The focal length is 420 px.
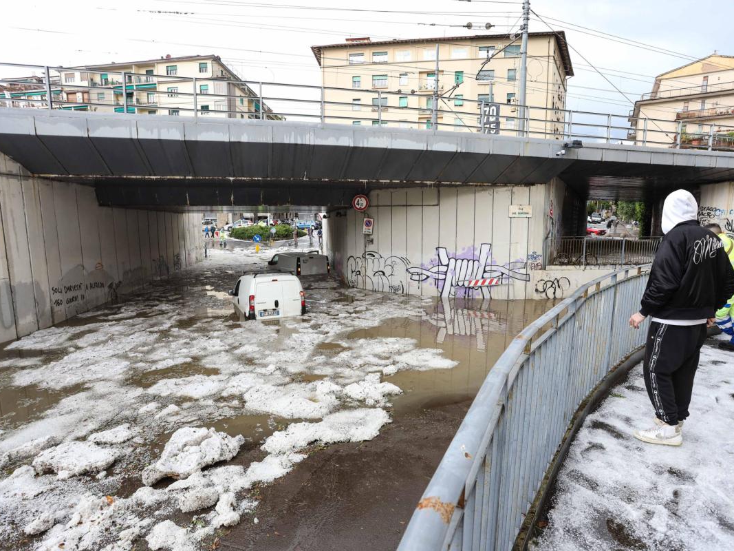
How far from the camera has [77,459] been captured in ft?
16.9

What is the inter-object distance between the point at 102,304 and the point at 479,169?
14425mm

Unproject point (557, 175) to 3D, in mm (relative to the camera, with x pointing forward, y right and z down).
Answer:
(16590, 7559, -3939)

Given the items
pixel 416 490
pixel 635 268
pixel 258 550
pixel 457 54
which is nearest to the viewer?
pixel 258 550

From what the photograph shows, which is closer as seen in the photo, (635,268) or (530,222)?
(635,268)

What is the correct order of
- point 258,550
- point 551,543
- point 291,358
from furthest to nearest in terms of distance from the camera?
1. point 291,358
2. point 258,550
3. point 551,543

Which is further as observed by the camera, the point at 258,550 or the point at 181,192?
the point at 181,192

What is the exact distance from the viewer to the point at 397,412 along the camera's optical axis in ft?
21.1

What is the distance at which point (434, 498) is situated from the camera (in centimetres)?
119

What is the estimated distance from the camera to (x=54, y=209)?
12.8 m

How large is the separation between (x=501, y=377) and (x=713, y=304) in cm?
278

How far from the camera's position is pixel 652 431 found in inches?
152

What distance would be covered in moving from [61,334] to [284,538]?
35.3 feet

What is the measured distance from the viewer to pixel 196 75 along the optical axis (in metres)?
57.2

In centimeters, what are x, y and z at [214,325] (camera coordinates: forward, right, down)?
(1217, -440, 144)

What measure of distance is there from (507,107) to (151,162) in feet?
125

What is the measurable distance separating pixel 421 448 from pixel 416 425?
2.06 feet

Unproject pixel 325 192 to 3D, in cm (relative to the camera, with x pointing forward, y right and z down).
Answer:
(1783, -177, -351)

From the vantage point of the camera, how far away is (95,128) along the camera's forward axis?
10.6m

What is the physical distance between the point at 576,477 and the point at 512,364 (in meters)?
1.88

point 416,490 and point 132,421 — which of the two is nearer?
point 416,490

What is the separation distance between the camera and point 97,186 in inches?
596

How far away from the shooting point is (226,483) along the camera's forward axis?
183 inches
